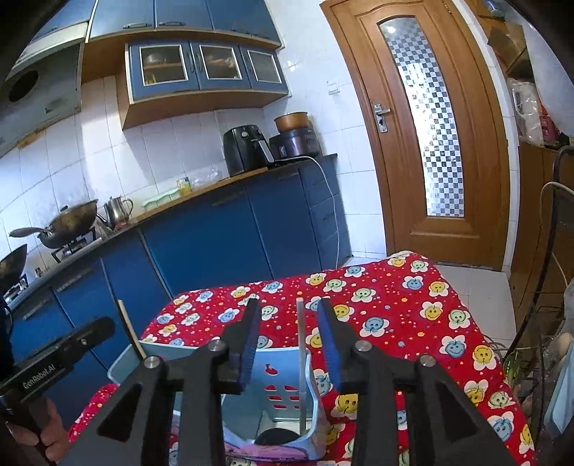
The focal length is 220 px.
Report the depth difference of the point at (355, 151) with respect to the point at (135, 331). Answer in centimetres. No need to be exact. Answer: 69cm behind.
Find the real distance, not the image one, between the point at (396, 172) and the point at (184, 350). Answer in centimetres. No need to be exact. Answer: That's roughly 137cm.
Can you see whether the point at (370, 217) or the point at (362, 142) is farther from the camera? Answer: The point at (370, 217) is deeper.
